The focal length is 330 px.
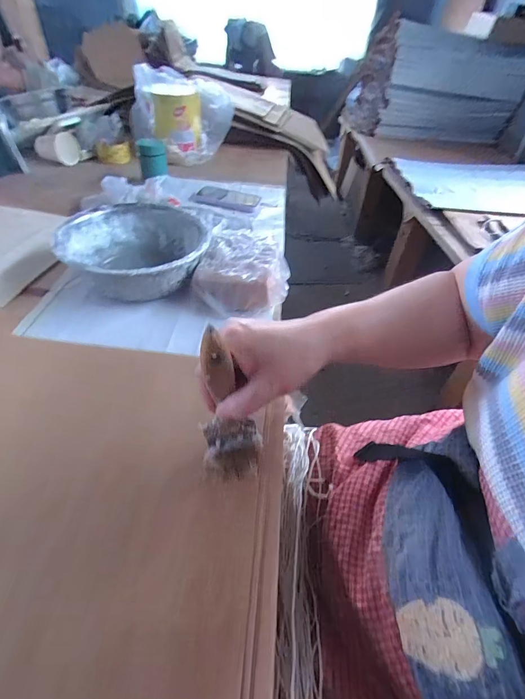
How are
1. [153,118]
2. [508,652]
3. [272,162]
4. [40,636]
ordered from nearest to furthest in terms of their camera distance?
[508,652]
[40,636]
[153,118]
[272,162]

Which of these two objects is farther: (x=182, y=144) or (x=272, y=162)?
(x=272, y=162)

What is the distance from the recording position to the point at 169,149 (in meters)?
0.952

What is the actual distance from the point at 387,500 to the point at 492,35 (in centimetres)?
212.7

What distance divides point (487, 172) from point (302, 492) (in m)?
1.756

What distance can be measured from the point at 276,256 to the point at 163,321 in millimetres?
203

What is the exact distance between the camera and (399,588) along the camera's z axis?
0.861ft

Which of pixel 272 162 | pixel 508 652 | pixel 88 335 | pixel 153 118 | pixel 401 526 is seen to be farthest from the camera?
pixel 272 162

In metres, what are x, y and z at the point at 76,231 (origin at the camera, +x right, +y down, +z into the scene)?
(-0.302, -0.191, 0.534)

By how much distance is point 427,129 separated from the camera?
188.9 centimetres

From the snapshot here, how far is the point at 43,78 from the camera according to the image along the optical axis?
4.278ft

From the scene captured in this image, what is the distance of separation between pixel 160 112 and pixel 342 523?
109.3cm

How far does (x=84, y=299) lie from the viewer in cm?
47.8

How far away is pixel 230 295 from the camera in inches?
18.93

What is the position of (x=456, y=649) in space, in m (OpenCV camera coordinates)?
(0.128, 0.198, 0.217)

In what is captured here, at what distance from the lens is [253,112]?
1.129 metres

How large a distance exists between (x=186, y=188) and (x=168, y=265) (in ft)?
1.437

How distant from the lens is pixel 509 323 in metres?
0.239

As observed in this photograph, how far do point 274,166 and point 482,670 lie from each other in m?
1.246

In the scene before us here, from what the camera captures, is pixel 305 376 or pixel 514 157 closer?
pixel 305 376

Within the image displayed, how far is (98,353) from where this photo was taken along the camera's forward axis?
16.78 inches

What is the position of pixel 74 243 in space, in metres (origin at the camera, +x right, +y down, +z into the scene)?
(-0.307, -0.172, 0.538)

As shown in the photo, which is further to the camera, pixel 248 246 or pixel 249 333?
pixel 248 246
